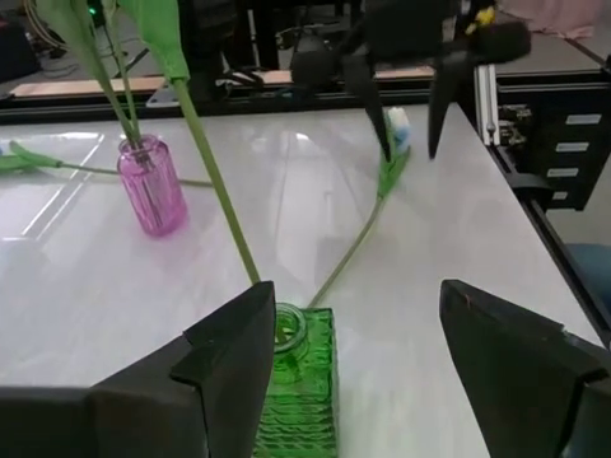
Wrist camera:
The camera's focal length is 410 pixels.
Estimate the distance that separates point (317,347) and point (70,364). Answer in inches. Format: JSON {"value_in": 7.9}
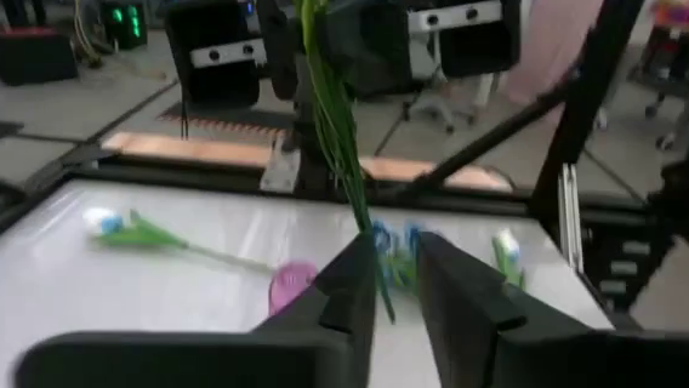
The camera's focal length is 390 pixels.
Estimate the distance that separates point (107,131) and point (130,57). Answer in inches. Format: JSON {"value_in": 73.8}
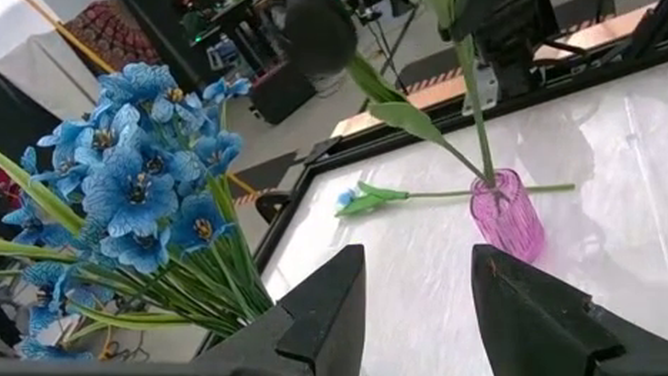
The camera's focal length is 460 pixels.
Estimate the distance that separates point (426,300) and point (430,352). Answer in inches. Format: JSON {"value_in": 2.3}
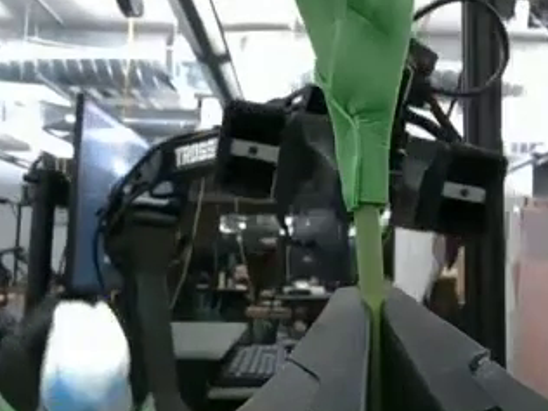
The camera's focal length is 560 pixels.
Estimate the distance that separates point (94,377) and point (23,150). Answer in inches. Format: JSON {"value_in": 225.7}
